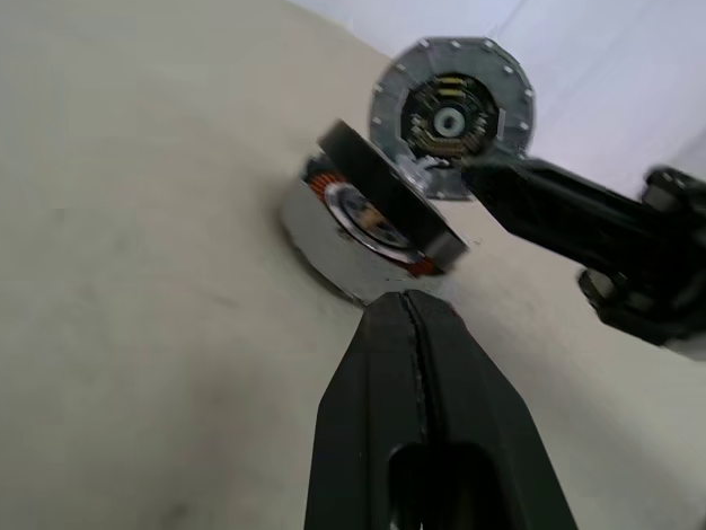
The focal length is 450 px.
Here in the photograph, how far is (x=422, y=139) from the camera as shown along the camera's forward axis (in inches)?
9.88

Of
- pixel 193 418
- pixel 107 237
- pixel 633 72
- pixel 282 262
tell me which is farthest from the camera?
pixel 633 72

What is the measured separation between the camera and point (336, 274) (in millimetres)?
193

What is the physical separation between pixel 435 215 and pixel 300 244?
0.197ft

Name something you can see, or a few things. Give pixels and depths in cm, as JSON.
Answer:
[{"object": "cover", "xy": [450, 114], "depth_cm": 24.4}]

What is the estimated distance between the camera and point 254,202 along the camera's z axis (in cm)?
21.4

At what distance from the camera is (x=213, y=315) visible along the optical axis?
0.151 m

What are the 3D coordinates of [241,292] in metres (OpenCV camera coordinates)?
(-0.041, 0.010, 0.166)

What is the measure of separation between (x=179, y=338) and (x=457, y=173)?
17.6 cm

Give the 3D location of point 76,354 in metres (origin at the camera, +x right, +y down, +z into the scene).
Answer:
(-0.073, 0.024, 0.116)

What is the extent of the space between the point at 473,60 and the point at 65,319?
216mm

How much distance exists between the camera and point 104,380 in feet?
0.378

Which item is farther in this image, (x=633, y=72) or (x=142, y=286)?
(x=633, y=72)

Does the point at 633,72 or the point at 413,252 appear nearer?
the point at 413,252

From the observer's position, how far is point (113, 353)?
12.2 centimetres

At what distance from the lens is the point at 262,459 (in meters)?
0.122

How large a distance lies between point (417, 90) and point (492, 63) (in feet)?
0.132

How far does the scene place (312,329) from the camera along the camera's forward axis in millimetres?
174
